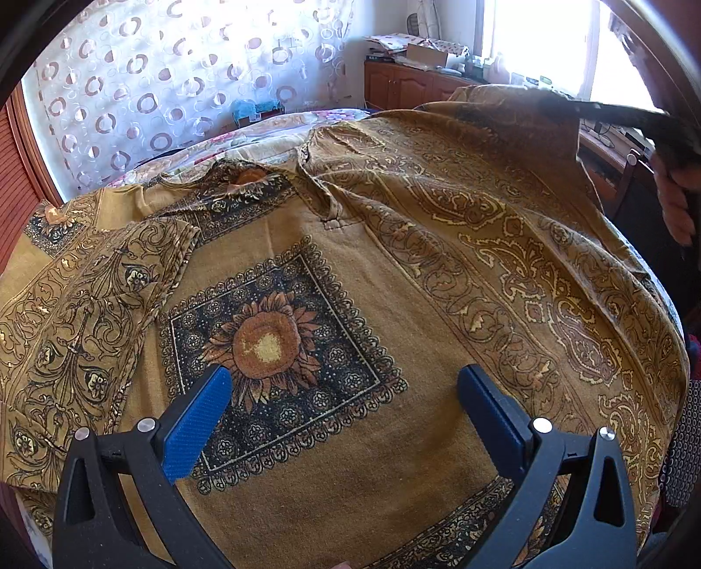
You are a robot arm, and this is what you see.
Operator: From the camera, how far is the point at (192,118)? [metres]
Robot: 1.300 metres
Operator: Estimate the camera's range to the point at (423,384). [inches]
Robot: 4.3 inches
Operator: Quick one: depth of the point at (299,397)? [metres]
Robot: 0.106 metres
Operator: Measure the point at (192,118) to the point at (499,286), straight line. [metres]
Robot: 1.990 metres
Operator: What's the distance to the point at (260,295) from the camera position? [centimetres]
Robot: 13.6 centimetres
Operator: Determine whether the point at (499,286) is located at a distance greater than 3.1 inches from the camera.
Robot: Yep
